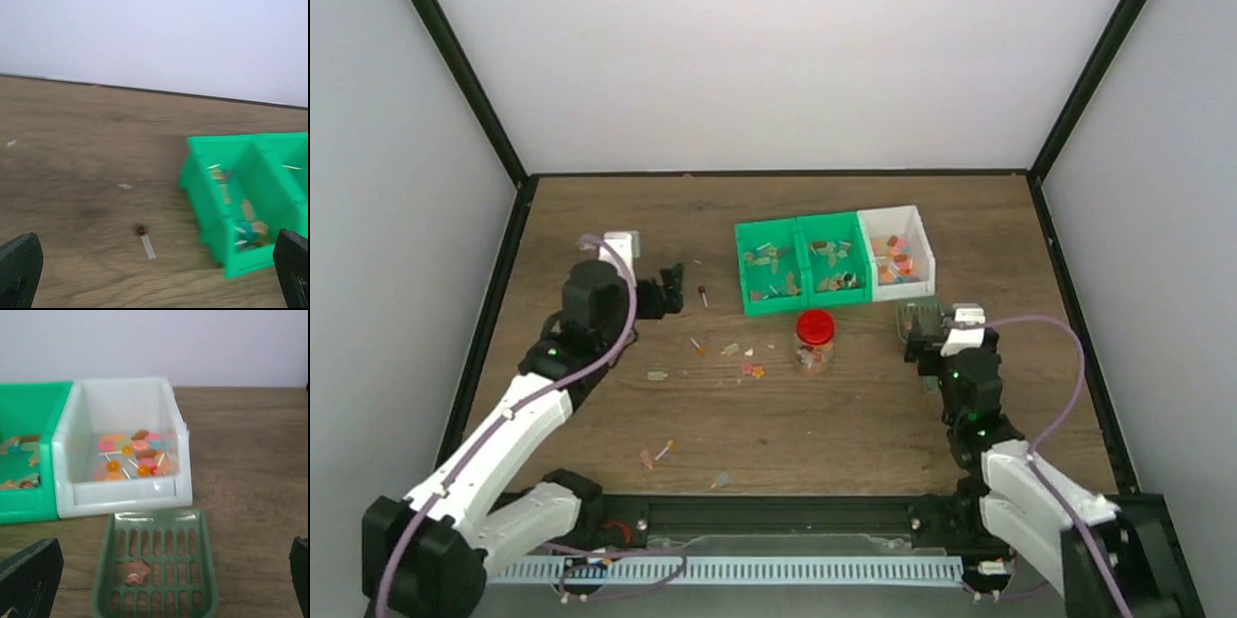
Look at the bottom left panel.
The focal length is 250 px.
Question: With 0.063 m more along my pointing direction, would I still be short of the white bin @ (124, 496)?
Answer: yep

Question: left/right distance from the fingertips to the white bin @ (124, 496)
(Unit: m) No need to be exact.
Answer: left by 0.05 m

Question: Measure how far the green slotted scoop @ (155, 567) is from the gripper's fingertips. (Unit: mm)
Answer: ~130 mm

